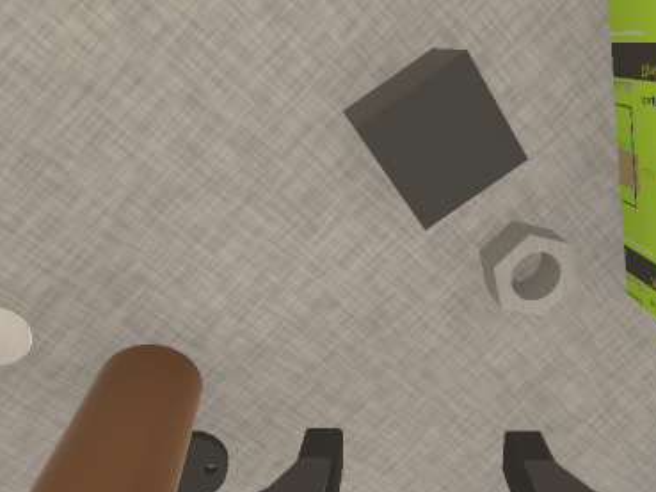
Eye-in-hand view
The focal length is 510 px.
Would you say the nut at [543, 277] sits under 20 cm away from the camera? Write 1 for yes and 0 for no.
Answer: 1
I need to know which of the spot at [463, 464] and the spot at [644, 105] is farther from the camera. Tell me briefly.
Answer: The spot at [463, 464], by depth.
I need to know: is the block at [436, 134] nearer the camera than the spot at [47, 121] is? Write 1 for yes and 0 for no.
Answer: 1
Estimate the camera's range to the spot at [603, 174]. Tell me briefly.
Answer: Looks like 15.7 cm.
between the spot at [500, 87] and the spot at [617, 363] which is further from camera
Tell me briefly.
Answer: The more distant is the spot at [617, 363].
